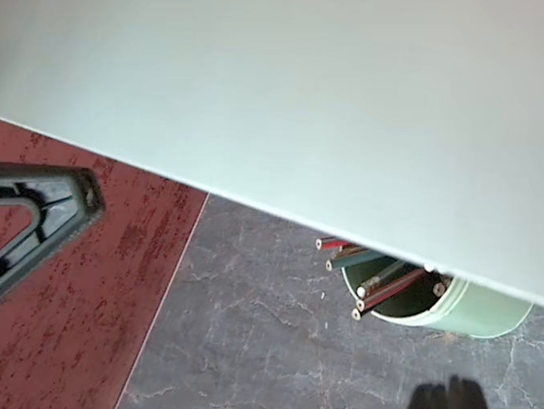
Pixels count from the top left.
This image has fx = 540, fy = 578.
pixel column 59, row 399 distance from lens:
821 mm.
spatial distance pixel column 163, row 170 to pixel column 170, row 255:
754 mm.
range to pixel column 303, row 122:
99 mm.
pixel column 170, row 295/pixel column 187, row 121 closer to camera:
Pixel column 187, row 121.
